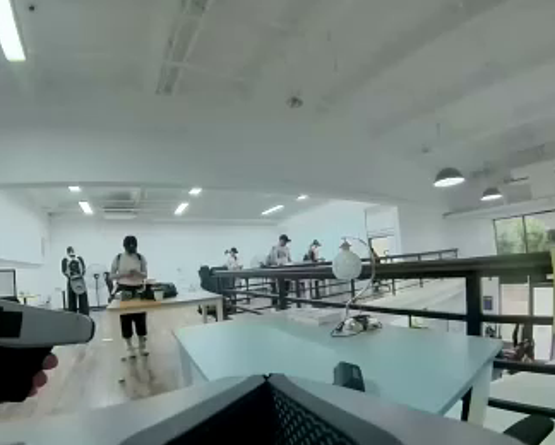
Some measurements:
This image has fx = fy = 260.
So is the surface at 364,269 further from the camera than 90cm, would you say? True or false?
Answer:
true
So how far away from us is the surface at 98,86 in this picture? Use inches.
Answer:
about 106.2in
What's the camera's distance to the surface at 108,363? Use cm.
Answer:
about 246.1cm
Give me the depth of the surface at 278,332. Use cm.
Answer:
about 106.0cm
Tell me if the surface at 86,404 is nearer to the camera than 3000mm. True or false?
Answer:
true
